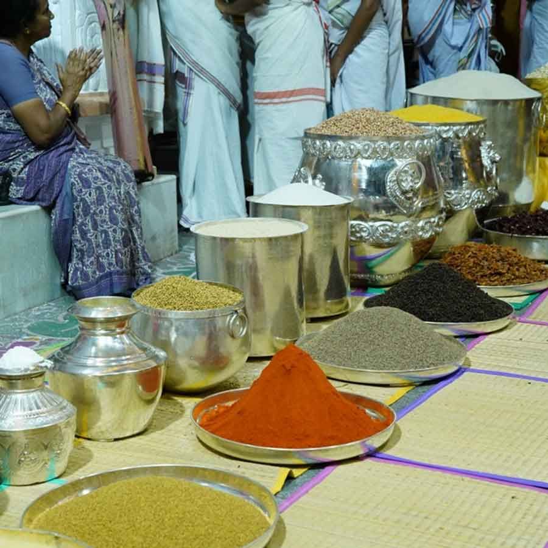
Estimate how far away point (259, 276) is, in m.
1.974
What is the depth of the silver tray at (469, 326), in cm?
215.6
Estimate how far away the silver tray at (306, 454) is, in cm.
148.3
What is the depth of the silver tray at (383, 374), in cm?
184.4
